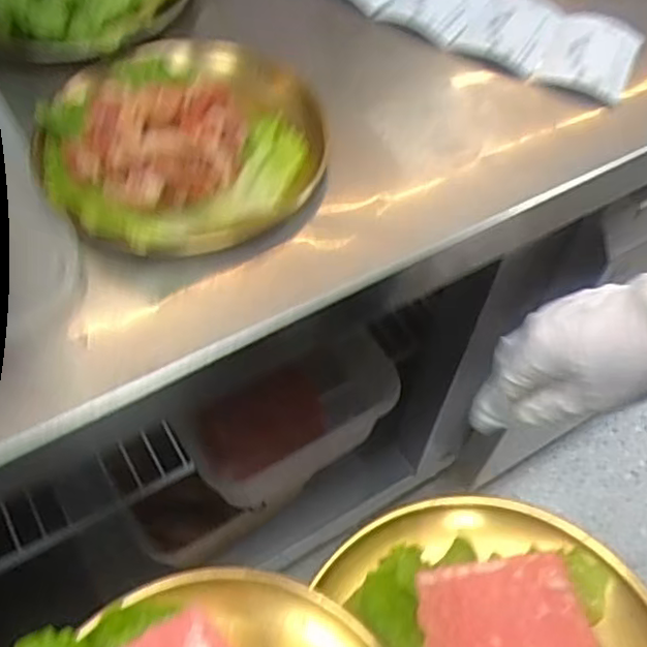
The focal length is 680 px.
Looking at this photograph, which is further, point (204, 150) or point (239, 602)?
point (204, 150)

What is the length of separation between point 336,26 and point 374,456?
58.8cm

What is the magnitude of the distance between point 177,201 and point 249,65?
12.6cm

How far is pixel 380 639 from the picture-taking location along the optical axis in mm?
292

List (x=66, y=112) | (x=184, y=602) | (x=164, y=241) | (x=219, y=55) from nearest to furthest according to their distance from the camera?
1. (x=184, y=602)
2. (x=164, y=241)
3. (x=66, y=112)
4. (x=219, y=55)

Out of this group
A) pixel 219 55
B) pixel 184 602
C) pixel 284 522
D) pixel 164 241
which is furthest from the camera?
pixel 284 522

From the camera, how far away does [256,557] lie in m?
0.912

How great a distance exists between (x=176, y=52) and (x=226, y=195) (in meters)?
0.118

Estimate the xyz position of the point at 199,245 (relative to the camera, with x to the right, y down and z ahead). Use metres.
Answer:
(-0.063, -0.040, 0.349)

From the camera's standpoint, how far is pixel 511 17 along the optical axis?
1.579ft

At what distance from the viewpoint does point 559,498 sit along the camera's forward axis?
1144 mm

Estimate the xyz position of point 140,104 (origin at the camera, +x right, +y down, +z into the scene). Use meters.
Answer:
(-0.097, -0.116, 0.364)

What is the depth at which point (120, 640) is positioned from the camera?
11.37 inches

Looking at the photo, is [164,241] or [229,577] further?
[164,241]

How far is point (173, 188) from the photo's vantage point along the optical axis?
35.6 centimetres

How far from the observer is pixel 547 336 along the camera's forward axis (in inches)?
15.46

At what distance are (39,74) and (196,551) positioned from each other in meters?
0.563

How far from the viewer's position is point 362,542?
0.322 meters

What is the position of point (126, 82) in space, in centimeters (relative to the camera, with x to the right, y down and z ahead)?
(-11.3, -13.8, 39.1)

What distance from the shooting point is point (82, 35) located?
43.0cm

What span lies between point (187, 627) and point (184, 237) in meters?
0.181

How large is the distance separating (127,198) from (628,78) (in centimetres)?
34.3

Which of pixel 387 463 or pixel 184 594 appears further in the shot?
pixel 387 463
